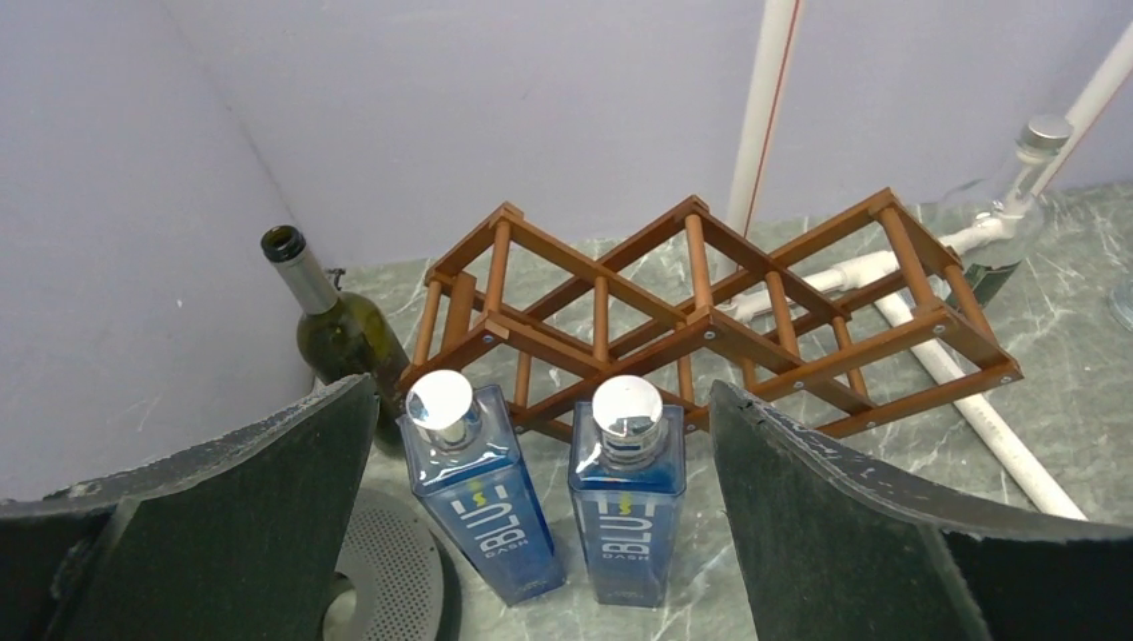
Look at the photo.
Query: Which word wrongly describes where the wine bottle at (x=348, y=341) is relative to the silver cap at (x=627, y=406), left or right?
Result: right
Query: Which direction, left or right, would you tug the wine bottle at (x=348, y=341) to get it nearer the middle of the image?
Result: right
